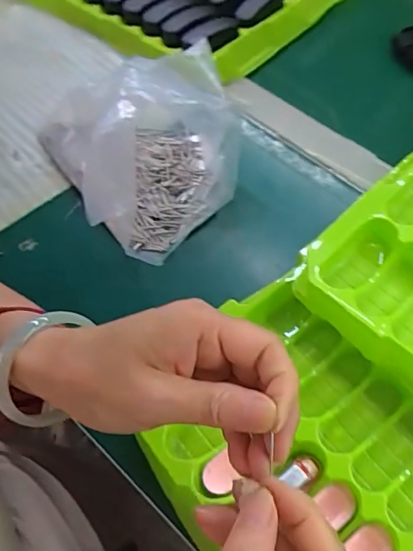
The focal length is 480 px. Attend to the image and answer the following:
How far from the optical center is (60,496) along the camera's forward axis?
14.82 inches

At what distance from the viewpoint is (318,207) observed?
437mm

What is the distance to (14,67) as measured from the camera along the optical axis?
603 millimetres

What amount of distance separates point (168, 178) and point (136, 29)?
18.8 centimetres

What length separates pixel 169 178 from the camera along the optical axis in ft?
1.520

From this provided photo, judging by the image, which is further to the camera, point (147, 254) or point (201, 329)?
point (147, 254)

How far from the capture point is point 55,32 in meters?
0.613

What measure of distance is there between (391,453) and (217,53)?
1.383ft

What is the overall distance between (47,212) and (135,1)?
0.851 feet

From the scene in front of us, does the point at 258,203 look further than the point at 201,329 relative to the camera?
Yes

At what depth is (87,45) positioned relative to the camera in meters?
0.581

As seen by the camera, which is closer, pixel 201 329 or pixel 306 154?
pixel 201 329

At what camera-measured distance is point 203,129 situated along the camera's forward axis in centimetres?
47.5

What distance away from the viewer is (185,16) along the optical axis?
53.3 centimetres

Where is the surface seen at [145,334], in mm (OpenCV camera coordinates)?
(-23, 28, 223)

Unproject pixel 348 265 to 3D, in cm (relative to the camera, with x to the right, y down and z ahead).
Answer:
(10.8, -0.6, 34.0)

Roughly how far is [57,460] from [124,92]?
0.310m

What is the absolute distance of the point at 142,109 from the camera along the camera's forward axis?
1.574ft

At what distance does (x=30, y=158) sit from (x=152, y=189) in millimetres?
131

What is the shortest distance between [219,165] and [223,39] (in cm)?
15.1

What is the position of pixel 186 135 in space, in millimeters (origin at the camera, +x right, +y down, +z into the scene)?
(-9, -129, 488)
